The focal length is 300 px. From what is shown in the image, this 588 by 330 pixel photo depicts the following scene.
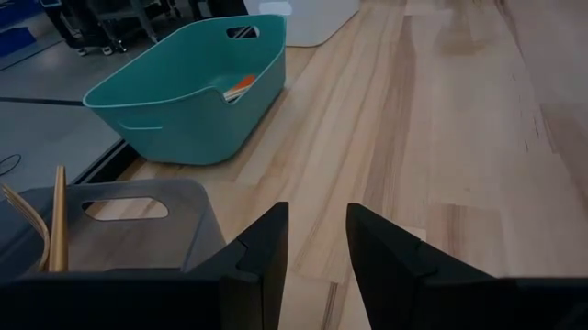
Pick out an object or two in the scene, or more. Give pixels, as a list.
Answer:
- grey bin [173,237]

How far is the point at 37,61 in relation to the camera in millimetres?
3548

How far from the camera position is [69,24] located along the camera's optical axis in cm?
325.7

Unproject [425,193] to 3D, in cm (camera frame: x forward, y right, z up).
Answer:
(22.2, 9.7, -1.9)

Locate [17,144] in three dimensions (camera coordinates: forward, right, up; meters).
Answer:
(2.147, -2.026, 0.172)

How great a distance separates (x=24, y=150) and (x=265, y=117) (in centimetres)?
254.7

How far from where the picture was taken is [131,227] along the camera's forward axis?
0.192 meters

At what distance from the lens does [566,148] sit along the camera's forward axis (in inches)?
9.00

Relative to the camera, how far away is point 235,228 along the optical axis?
229 millimetres

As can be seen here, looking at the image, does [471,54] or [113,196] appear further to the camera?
[471,54]

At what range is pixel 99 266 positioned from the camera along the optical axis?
213 millimetres

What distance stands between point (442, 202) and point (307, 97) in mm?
197

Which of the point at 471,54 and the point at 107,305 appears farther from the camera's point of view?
the point at 471,54

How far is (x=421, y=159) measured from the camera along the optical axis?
9.76 inches

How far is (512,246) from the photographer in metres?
0.182

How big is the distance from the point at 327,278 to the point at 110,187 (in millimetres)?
138

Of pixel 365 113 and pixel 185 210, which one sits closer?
pixel 185 210

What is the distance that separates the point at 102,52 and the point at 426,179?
4.144 m
